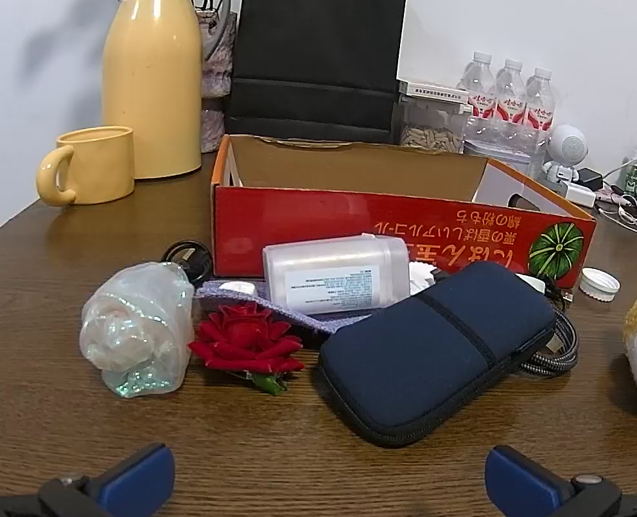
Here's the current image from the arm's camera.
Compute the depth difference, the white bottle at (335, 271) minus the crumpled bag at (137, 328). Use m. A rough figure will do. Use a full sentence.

The depth of the white bottle at (335, 271) exceeds that of the crumpled bag at (137, 328) by 0.06m.

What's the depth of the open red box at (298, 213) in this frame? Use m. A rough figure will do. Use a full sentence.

The z-distance from the camera to the open red box at (298, 213) is 0.34m.

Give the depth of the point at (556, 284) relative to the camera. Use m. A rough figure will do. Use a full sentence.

The camera sees the point at (556, 284) at a depth of 0.39m.

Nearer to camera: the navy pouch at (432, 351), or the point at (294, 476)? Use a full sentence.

Between the navy pouch at (432, 351) and the point at (294, 476), the lens is nearest to the point at (294, 476).

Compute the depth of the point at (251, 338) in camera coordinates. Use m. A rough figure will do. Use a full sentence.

The scene depth at the point at (251, 338) is 0.24m.

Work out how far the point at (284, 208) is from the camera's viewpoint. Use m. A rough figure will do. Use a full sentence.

The picture puts the point at (284, 208) at a depth of 0.34m.

